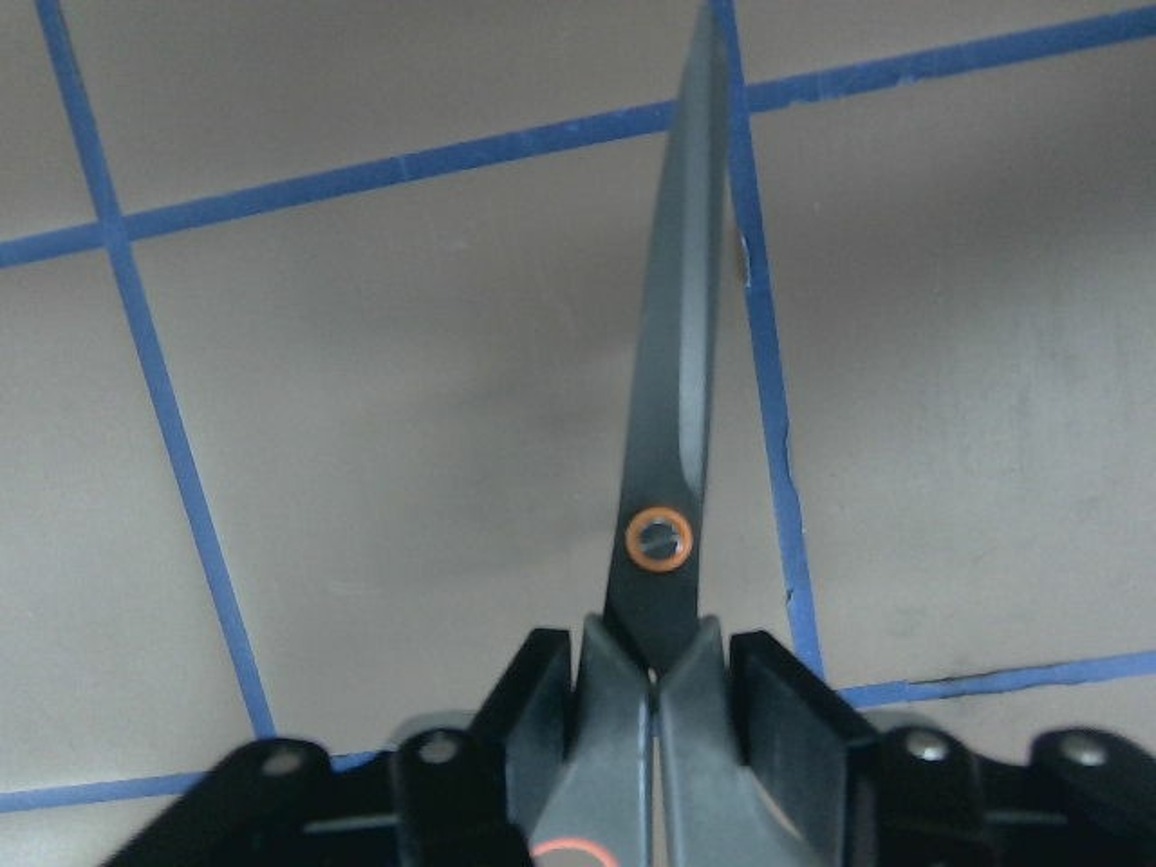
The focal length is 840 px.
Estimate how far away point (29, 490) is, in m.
0.352
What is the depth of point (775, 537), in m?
0.332
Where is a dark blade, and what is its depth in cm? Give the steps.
Location: (652, 605)
Edge pixels: (648, 664), (685, 68)
Size in pixels = √((685 - 648)² + (664 - 68)²) = 597 px
Physical size ≈ 10.5 cm
Depth = focal length · physical size / size in pixels = 840 · 10.5 / 597 = 14.8 cm
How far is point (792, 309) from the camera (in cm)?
31.4
